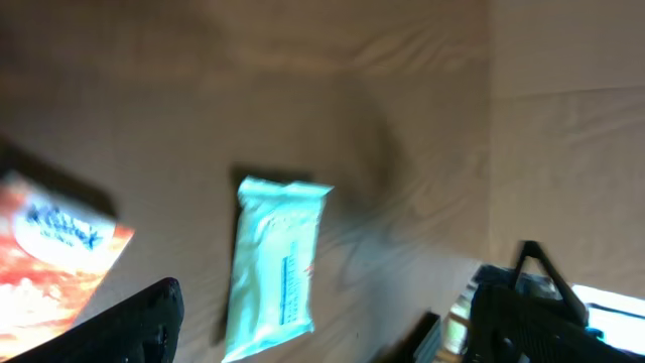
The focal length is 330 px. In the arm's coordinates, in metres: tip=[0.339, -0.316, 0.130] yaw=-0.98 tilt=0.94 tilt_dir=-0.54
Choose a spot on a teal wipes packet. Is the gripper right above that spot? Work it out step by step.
Teal wipes packet: at (269, 316)
Spot straight below the gripper: (126, 223)
Offset right in the image ≈ 0.087 m
Offset up in the image ≈ -0.084 m
Image right, in the arm's axes = (cos(yaw), sin(yaw)) = (cos(-0.98), sin(-0.98)) = (0.557, -0.830)
Image up, in the arm's axes = (-sin(yaw), cos(yaw)) = (0.830, 0.557)
Move = offset right * image right + offset up * image up = 0.087 * (0.557, -0.830) + (-0.084) * (0.830, 0.557) = (-0.021, -0.119) m
Target = tip + move = (0.339, -0.316) + (-0.021, -0.119) = (0.318, -0.435) m
Length of the move = sqrt((-0.021)^2 + (-0.119)^2) = 0.121 m
Lined up (within 0.02 m)? 0.121 >= 0.02, so no
